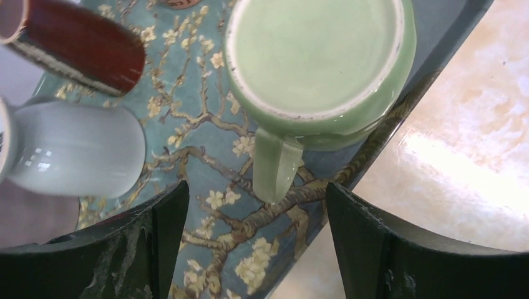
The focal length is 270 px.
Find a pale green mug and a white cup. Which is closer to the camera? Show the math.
Pale green mug: pixel (318, 56), depth: about 10.9 cm
White cup: pixel (68, 150), depth: about 18.9 cm
Depths: 10.9 < 18.9
Answer: pale green mug
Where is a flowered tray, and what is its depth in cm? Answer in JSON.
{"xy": [188, 124], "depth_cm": 22.8}
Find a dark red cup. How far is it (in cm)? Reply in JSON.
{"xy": [75, 52], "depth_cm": 20.1}
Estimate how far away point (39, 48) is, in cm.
18.6
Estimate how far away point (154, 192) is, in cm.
23.6
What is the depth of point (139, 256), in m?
0.09
